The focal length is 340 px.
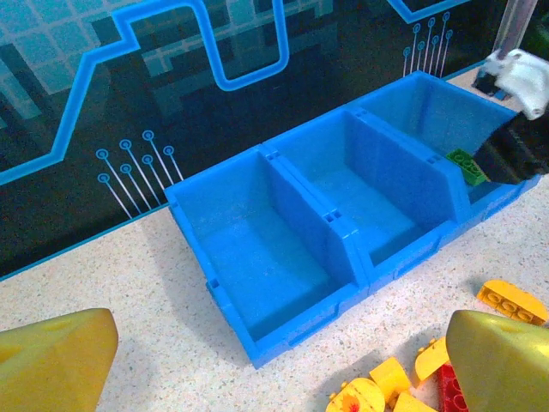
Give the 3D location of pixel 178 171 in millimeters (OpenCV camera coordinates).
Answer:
(-169, -60, 589)

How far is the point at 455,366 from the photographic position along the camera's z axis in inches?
3.49

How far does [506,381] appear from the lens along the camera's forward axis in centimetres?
7.0

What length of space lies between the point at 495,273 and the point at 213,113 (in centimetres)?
46.8

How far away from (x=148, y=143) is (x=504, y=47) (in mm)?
801

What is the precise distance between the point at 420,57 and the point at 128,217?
66.1cm

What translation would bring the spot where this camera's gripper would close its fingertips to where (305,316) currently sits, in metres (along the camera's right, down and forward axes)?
(0.033, 0.086, 0.268)

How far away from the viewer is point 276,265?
0.469m

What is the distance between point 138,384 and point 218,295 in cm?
17.3

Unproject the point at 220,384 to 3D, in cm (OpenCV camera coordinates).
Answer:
(-6.2, 20.4, 37.7)

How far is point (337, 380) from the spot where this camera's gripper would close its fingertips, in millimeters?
319

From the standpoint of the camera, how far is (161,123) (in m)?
0.521

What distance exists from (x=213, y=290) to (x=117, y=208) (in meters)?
0.332

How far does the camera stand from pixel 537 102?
0.321m

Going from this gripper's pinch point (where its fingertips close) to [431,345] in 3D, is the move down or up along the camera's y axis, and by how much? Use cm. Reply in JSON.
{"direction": "down", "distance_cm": 11.1}

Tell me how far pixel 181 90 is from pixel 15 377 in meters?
0.498

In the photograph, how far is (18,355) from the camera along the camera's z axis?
6.7cm

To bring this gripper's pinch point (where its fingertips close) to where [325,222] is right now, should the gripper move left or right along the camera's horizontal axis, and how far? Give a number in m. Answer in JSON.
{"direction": "right", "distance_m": 0.055}

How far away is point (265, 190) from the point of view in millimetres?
516

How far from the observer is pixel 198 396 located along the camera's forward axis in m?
0.372

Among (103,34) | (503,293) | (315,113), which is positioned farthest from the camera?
(315,113)

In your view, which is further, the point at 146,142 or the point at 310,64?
the point at 310,64

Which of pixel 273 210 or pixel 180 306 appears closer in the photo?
pixel 180 306

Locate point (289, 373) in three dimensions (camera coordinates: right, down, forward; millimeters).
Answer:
(17, 190, 375)

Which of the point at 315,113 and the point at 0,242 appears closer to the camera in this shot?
the point at 0,242

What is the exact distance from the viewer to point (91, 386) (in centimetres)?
8.3

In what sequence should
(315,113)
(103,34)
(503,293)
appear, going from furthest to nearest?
(315,113)
(103,34)
(503,293)
